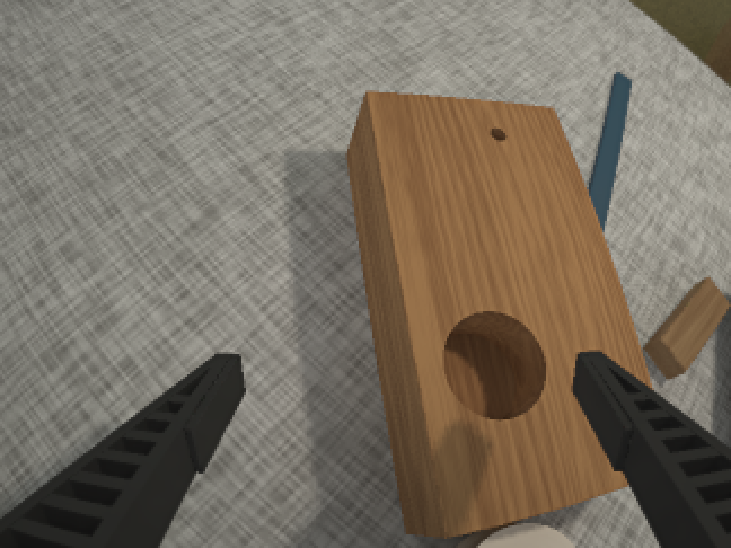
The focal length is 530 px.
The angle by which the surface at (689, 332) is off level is 0 degrees.
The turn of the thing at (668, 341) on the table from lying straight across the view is 37 degrees.
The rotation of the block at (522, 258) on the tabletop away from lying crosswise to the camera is 82 degrees.
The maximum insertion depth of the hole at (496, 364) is 2.5 centimeters.
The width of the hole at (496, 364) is 4.0 centimeters.
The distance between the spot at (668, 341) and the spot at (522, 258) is 10.6 centimeters.
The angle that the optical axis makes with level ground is 62 degrees.
